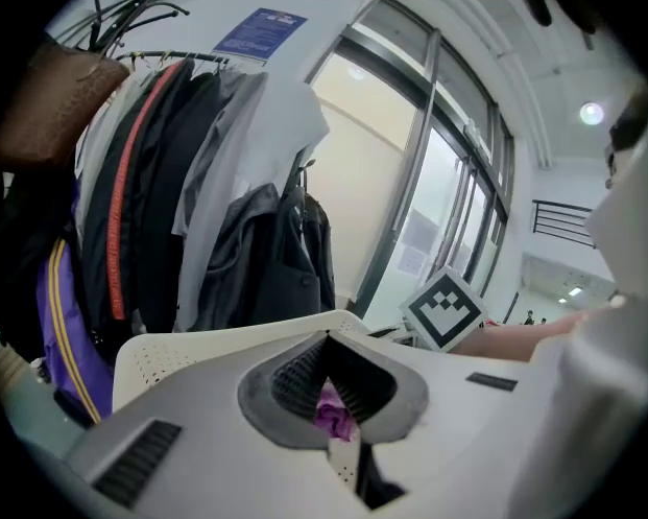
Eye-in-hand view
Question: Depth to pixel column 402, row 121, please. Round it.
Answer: 97 cm.

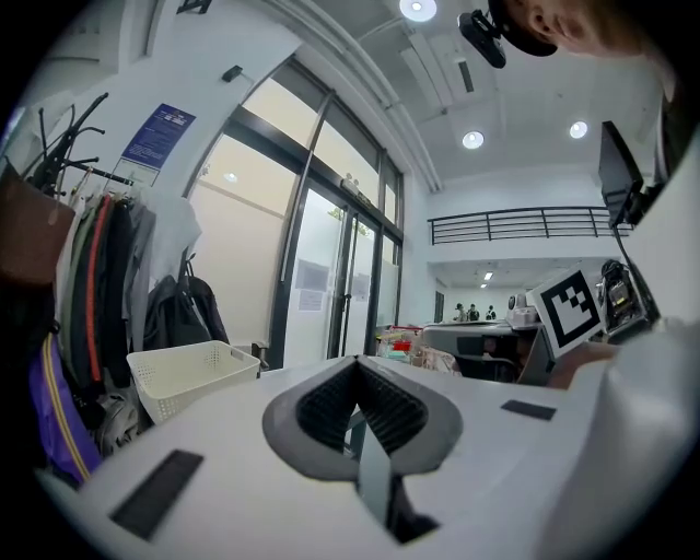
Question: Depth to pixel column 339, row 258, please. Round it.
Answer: 208 cm.

